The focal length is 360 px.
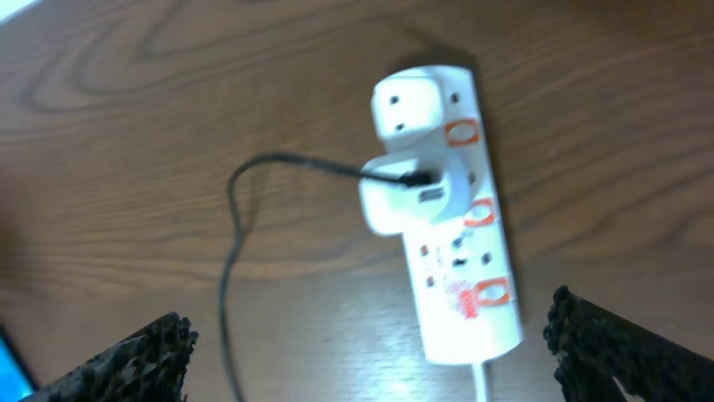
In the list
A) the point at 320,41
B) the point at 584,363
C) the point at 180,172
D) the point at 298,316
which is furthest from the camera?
the point at 180,172

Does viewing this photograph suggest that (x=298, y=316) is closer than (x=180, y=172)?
Yes

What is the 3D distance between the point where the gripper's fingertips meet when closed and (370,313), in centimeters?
21.4

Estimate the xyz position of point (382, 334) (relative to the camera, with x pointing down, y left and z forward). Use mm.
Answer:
(111, -23, 298)

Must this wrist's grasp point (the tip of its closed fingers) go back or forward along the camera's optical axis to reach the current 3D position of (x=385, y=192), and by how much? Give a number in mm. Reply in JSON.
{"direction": "forward", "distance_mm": 134}

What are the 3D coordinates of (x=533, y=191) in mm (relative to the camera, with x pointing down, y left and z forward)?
(-6, -125, 251)

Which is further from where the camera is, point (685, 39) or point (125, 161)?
point (125, 161)

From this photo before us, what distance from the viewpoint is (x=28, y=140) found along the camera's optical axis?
0.445 m

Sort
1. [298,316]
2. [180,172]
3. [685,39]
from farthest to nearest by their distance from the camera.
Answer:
1. [180,172]
2. [298,316]
3. [685,39]

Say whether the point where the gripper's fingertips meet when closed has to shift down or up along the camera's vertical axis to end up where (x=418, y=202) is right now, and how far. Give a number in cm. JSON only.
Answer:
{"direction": "up", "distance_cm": 3.3}

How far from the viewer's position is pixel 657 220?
22.7 centimetres

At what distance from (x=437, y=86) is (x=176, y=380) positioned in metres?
0.216

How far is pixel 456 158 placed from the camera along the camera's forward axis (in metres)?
0.218

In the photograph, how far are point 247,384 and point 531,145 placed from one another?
0.330 metres

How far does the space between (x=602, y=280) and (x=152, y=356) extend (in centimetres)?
26.5

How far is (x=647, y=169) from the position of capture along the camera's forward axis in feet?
0.747

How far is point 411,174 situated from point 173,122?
26.8 cm

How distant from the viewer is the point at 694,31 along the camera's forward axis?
0.216 metres

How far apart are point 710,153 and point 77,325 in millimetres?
621

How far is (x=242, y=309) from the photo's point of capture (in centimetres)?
34.6

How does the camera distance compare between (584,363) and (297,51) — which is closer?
(584,363)

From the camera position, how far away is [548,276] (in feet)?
0.824

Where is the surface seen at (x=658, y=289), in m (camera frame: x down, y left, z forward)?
(0.058, -0.195, 0.229)

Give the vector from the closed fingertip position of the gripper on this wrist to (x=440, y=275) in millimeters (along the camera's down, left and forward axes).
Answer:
(18, -60, 156)

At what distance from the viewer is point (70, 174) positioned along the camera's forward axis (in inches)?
16.59

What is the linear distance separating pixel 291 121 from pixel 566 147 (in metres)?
0.212

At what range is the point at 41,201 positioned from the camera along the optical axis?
0.445 meters
